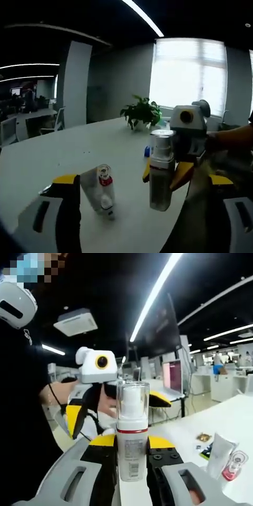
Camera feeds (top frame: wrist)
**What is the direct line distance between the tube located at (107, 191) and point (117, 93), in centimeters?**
about 304 cm

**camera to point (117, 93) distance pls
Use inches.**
about 122 in

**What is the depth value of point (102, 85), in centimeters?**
about 340 cm

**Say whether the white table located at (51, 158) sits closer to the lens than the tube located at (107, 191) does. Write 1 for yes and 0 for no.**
0

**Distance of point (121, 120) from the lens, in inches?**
about 60 in

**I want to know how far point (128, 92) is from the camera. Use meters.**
about 2.89 m

